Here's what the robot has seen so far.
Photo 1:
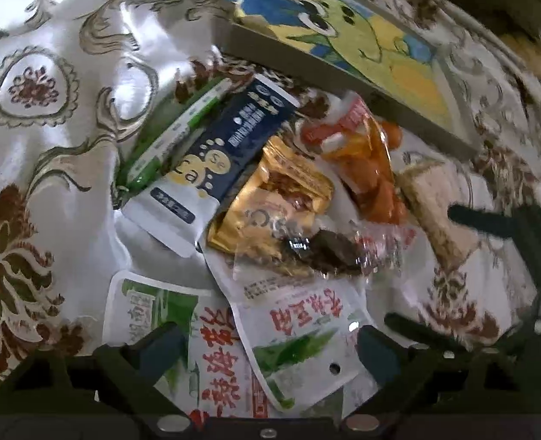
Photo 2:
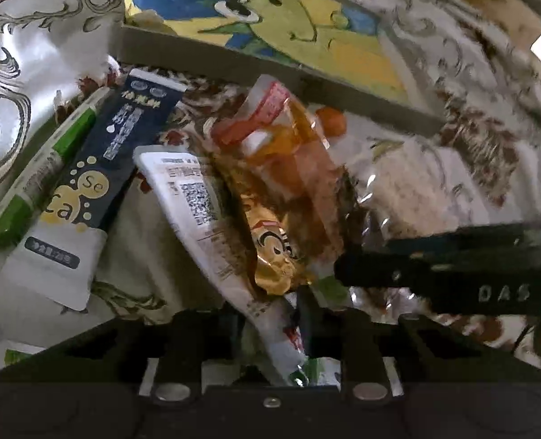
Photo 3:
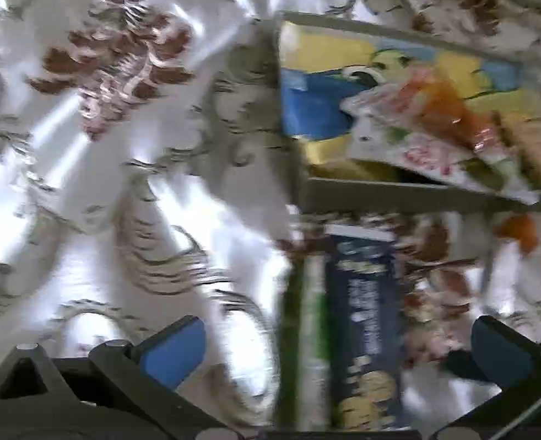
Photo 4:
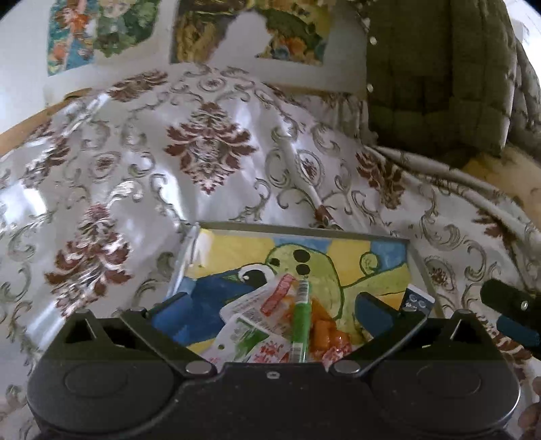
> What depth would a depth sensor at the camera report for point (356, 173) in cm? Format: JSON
{"value_cm": 47.8}
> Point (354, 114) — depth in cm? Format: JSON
{"value_cm": 69.3}
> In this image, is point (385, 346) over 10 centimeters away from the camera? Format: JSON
{"value": false}
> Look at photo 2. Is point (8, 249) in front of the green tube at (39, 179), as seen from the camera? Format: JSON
{"value": true}
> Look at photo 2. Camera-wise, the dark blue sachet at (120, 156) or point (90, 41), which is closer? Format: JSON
{"value": "dark blue sachet at (120, 156)"}
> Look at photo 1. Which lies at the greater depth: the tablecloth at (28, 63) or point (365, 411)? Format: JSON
{"value": "tablecloth at (28, 63)"}
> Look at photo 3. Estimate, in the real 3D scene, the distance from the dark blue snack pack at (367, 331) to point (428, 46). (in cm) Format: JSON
{"value_cm": 40.0}
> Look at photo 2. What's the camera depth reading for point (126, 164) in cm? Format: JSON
{"value_cm": 16.9}
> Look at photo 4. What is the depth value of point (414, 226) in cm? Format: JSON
{"value_cm": 40.4}
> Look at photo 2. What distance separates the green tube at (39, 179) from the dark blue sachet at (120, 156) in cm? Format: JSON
{"value_cm": 4.7}
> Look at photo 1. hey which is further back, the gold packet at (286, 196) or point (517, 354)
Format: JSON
{"value": "gold packet at (286, 196)"}
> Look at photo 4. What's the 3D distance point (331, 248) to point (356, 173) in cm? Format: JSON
{"value_cm": 18.8}
